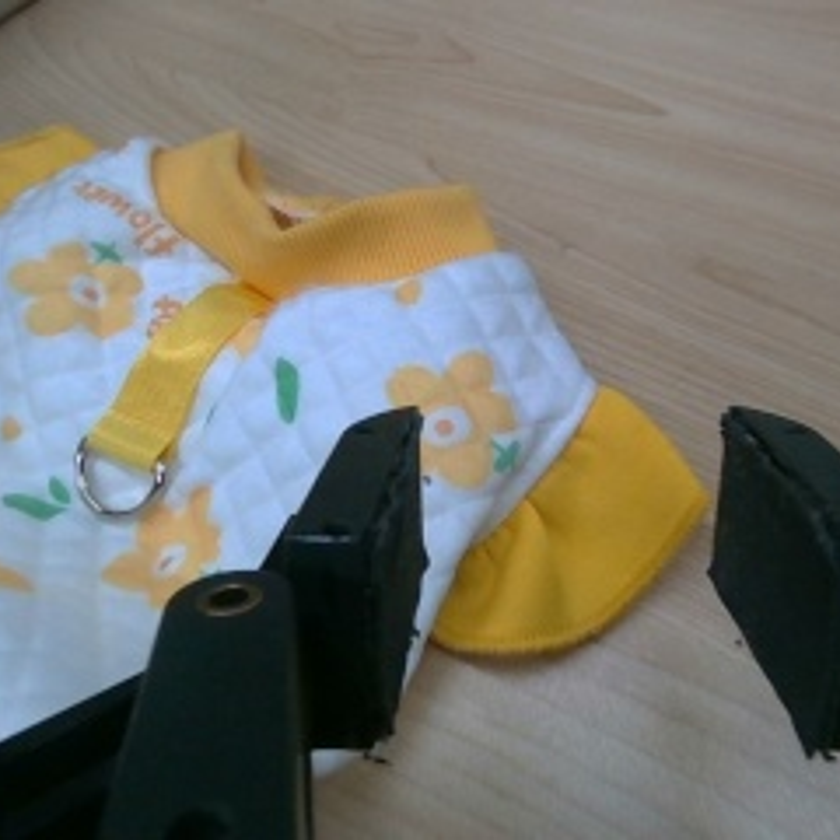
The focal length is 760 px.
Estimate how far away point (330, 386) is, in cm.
15.9
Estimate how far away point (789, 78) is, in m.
0.240
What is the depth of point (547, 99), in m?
0.246
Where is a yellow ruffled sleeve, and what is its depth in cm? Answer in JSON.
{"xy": [579, 526], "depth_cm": 15.4}
